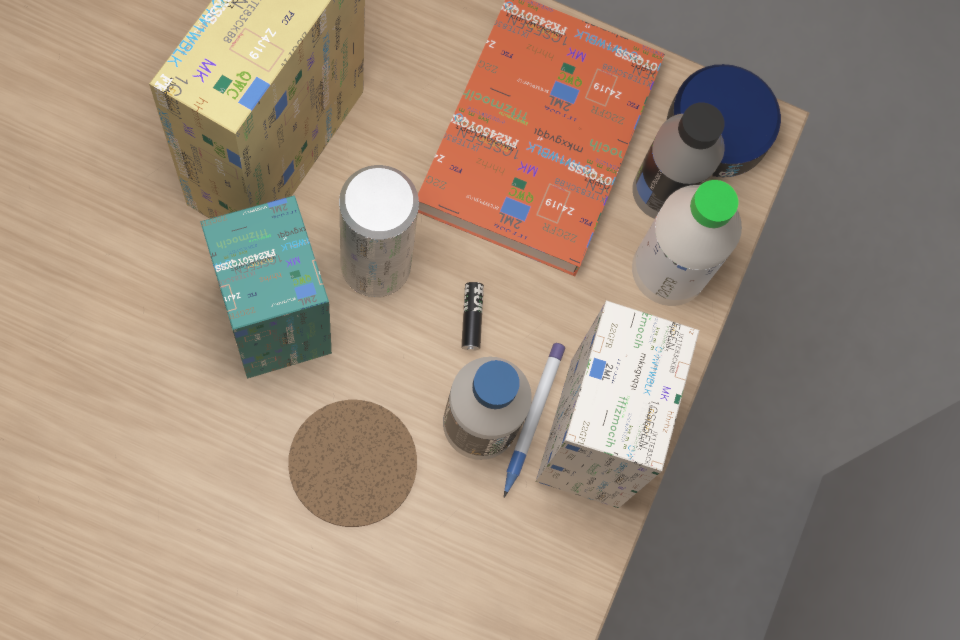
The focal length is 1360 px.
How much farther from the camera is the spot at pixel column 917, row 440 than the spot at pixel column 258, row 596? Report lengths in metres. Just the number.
0.651

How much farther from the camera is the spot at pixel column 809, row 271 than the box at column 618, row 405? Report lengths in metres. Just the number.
1.189

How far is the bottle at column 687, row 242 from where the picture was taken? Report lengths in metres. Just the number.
0.938

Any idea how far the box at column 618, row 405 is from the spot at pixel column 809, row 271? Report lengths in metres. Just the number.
1.264

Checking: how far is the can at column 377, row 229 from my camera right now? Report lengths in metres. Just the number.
0.896

